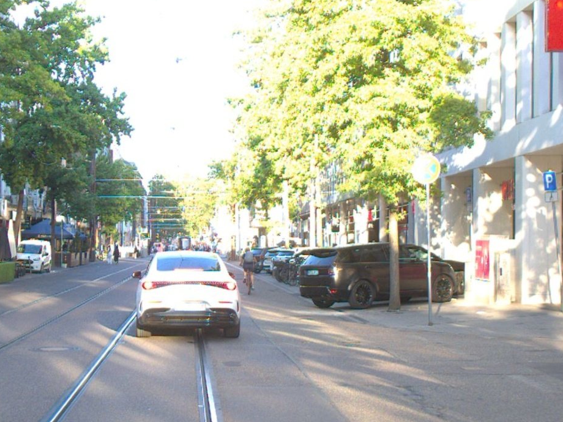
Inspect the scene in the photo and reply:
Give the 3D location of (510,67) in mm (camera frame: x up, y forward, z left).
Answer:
(3813, 28382, -6379)

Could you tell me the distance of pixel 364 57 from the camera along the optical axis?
25.2 meters

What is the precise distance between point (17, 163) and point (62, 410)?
4524 centimetres

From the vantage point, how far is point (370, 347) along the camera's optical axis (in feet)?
51.9

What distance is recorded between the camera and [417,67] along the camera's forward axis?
90.8ft

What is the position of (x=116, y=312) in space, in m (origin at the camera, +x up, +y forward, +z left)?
(-2.35, 23.74, 4.01)

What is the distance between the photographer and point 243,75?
5597 centimetres

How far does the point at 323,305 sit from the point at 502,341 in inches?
455

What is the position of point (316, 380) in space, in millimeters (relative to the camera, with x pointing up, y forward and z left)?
(-1941, 11919, -411)

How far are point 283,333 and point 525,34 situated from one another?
1258cm

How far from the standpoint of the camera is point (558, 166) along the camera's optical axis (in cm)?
2652

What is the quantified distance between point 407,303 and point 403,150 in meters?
4.74

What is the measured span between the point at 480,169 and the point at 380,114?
644cm

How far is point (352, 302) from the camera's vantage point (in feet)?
89.2

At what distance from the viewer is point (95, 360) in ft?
45.1

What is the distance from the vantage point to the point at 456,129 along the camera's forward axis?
25.9 meters

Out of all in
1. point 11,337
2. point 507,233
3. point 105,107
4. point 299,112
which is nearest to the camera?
point 11,337

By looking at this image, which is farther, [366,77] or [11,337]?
[366,77]

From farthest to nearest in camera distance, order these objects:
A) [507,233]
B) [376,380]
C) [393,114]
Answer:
[507,233] → [393,114] → [376,380]

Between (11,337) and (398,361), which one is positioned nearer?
(398,361)

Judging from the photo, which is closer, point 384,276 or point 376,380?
point 376,380

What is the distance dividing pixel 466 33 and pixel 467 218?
6143 millimetres

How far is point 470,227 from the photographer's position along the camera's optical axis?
34708mm
